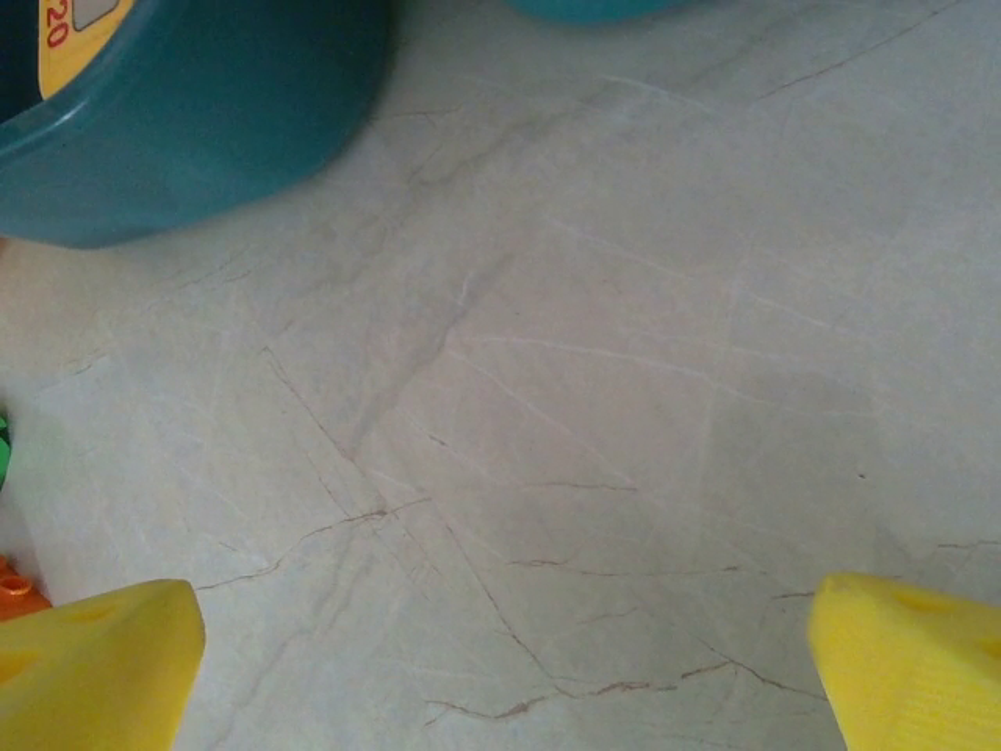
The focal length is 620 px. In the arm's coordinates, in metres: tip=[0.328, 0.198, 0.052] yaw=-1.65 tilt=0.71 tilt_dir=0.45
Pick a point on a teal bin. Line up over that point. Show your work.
Teal bin: pixel (213, 102)
Going straight down, the gripper lands at: (578, 568)
Error right in the picture ≈ -0.058 m
Error up in the picture ≈ 0.094 m
Picture right, in the arm's axes = (cos(yaw), sin(yaw)) = (cos(-1.65), sin(-1.65)) = (-0.079, -0.997)
Picture up, in the arm's axes = (-sin(yaw), cos(yaw)) = (0.997, -0.079)
Move = error right * picture right + error up * picture up = -0.058 * (-0.079, -0.997) + 0.094 * (0.997, -0.079) = (0.098, 0.050) m
Target = tip + move = (0.328, 0.198) + (0.098, 0.050) = (0.426, 0.248) m
Distance to move = sqrt(0.098^2 + 0.050^2) = 0.110 m
Lined up before moving (within 0.02 m)? 0.110 >= 0.02, so no
